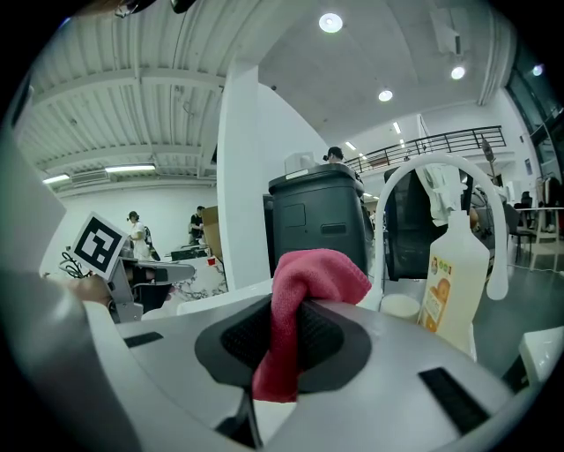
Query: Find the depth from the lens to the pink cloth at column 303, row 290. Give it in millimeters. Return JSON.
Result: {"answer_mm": 94}
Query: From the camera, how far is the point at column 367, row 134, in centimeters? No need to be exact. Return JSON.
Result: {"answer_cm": 427}
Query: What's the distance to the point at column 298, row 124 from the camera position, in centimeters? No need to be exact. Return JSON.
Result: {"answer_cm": 254}
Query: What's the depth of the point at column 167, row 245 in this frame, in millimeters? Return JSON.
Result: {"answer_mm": 2824}
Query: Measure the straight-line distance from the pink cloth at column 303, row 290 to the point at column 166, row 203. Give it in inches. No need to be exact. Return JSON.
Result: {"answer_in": 167}
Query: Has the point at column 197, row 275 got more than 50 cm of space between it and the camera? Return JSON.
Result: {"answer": true}
